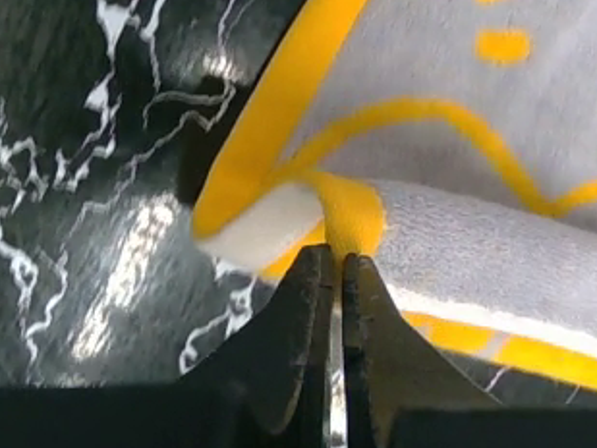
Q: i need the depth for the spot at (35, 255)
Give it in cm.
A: Roughly 20.9 cm from the viewpoint.
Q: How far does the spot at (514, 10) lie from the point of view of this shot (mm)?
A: Depth: 221 mm.
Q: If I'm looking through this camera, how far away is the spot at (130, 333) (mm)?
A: Close to 225 mm.
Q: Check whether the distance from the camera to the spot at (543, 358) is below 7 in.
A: no
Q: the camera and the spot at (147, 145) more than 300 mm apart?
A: no
